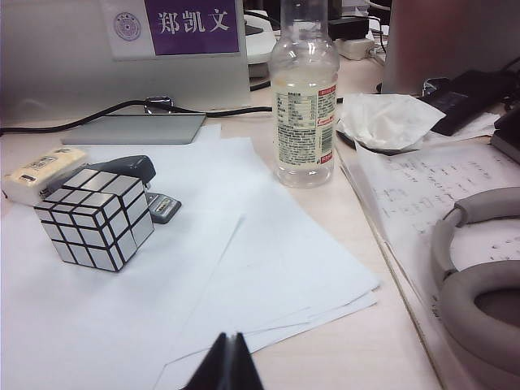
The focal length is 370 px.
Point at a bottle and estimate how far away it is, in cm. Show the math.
Position in the image: (304, 64)
Edges: (273, 93), (335, 93)
Size in the image = 335 − 273 = 62 px
Actual size ≈ 5.7 cm
Distance from the camera = focal length × actual size ÷ size in the image = 370 × 5.7 ÷ 62 = 34.0 cm
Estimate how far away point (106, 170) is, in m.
0.34
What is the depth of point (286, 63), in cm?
32.6
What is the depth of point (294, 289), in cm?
27.6
